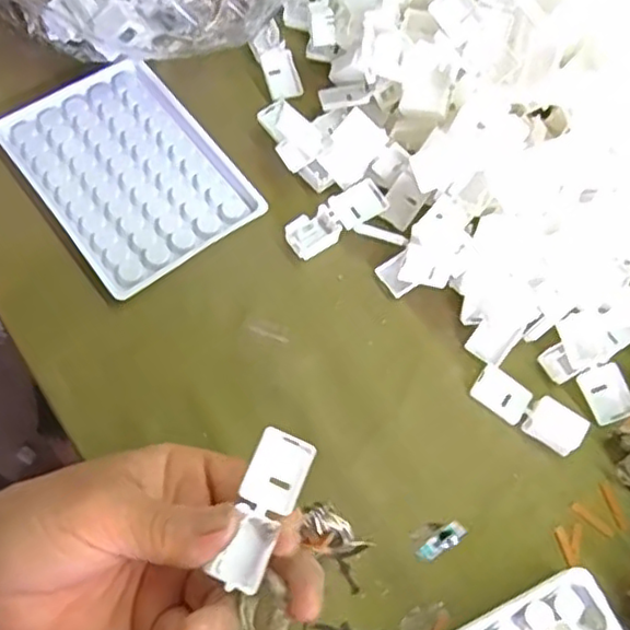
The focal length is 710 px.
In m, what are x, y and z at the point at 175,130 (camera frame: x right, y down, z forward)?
(-0.077, -0.102, 0.391)

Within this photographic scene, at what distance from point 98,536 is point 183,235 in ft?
0.56

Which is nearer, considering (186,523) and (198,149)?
(186,523)

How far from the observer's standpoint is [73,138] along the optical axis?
15.08 inches

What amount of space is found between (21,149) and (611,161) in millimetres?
309

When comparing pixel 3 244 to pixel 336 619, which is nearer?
pixel 336 619

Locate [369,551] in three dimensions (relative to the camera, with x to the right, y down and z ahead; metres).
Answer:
(0.024, 0.106, 0.315)

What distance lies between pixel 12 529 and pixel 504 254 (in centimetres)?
25.1

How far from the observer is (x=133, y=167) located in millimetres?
381

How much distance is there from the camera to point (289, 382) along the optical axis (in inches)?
13.42

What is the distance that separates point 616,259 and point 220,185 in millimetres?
211

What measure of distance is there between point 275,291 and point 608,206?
177mm

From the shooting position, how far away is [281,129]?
367 mm

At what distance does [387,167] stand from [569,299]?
0.12 m

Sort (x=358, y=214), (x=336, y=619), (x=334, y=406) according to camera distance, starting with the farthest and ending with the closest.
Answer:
(x=358, y=214), (x=334, y=406), (x=336, y=619)

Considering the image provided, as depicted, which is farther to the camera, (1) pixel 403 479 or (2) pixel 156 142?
(2) pixel 156 142

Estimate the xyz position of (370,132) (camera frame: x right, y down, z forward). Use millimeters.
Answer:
(29, -96, 375)

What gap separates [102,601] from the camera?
26.4 cm

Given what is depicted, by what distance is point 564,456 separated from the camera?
0.34 metres

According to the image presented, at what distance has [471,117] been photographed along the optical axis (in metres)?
0.35

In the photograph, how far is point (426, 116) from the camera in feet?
1.22

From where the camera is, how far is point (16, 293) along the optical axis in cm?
34.3

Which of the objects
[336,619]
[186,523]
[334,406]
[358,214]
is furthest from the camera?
[358,214]
